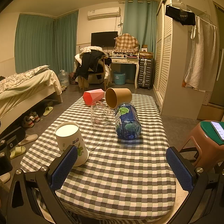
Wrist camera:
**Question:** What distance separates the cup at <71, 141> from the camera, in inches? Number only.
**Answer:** 7.4

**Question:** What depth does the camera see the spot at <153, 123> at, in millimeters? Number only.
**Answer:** 343

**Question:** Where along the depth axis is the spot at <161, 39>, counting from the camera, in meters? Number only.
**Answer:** 1.564

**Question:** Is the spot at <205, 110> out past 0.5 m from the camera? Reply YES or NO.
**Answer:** YES

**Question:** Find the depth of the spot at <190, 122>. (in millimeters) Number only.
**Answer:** 1186

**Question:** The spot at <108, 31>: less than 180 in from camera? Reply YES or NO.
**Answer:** YES

